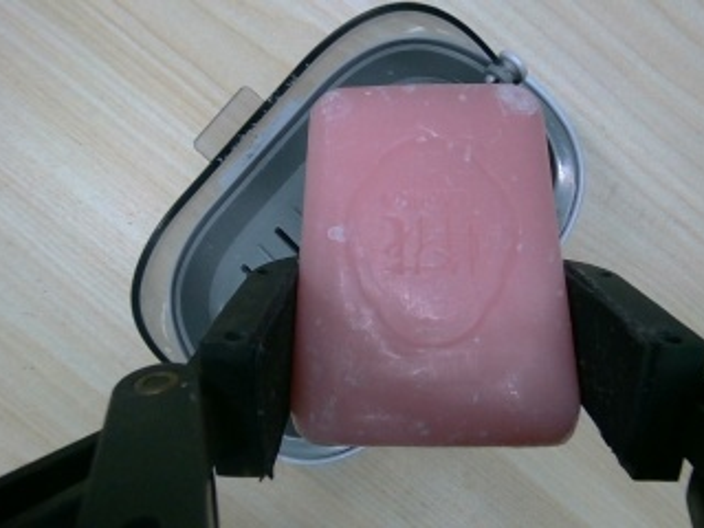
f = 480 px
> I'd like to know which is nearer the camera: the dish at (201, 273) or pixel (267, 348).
pixel (267, 348)
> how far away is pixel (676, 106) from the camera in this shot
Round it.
approx. 17 centimetres
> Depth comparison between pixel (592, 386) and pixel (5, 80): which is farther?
pixel (5, 80)
